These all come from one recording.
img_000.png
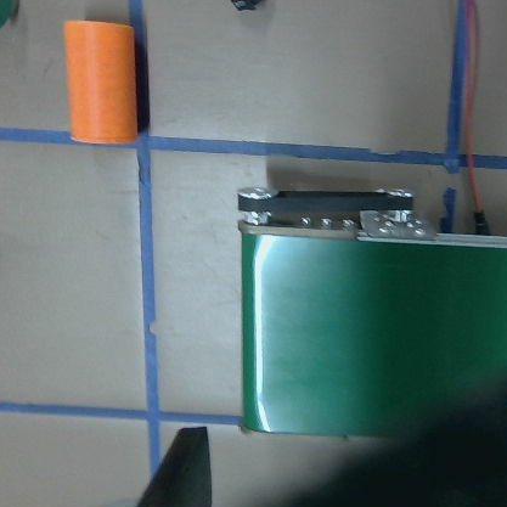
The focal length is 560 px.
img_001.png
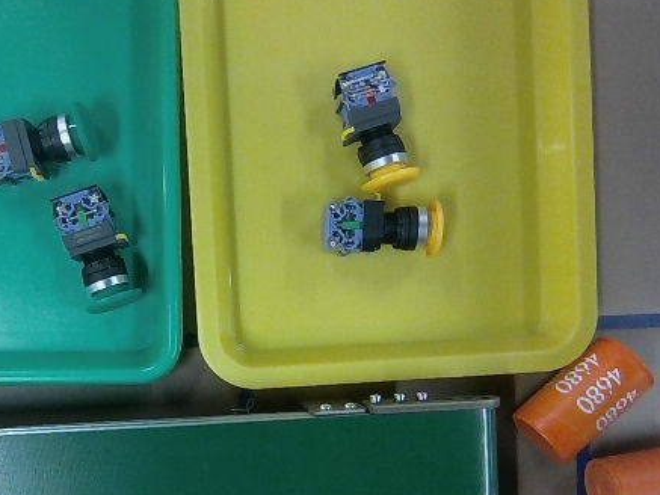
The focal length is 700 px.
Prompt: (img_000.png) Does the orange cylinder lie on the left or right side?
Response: left

